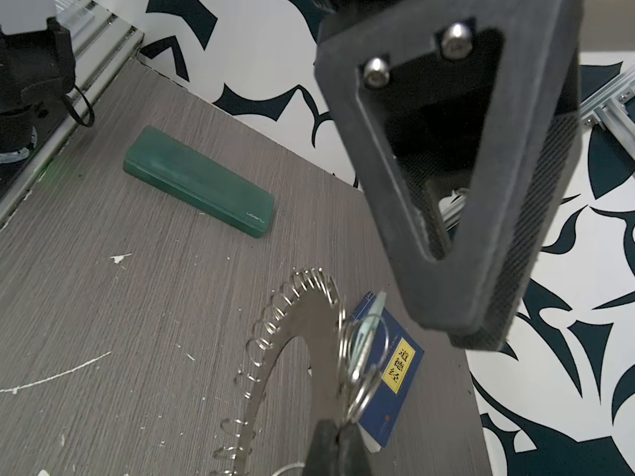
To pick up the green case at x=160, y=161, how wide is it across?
approximately 7.0 centimetres
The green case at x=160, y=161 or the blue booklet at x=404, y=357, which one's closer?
the green case
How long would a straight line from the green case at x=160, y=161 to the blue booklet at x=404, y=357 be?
approximately 43.8 centimetres
